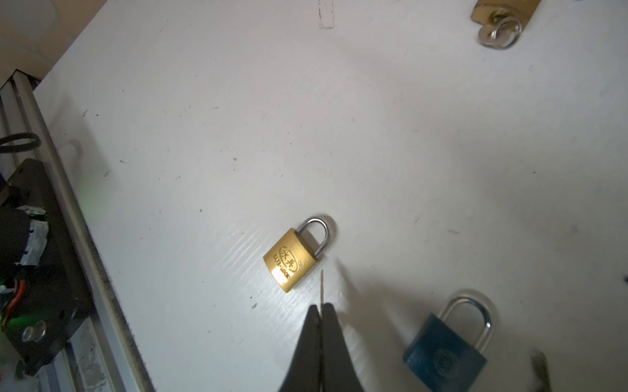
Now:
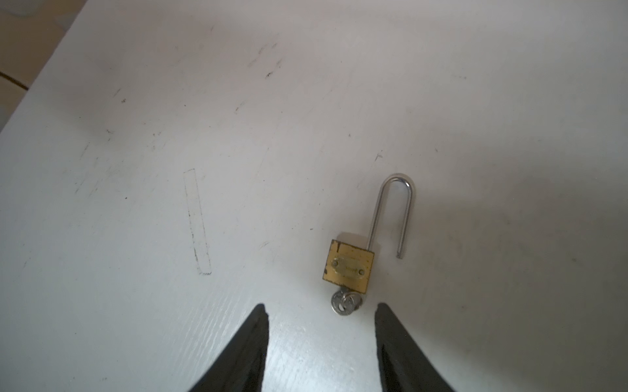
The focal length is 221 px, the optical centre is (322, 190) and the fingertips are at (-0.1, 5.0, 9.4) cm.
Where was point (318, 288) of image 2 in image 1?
[462, 30]
